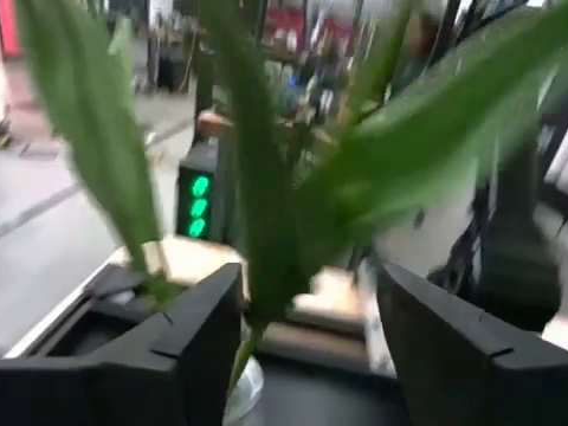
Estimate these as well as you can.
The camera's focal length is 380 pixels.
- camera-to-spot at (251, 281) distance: 11 centimetres.
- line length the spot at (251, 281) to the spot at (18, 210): 254 centimetres.
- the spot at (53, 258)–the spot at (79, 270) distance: 17 centimetres.
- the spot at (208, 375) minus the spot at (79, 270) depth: -171 centimetres.
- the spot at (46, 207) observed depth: 223 centimetres.
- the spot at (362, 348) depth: 38 centimetres.
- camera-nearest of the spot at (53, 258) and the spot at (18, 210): The spot at (53, 258).
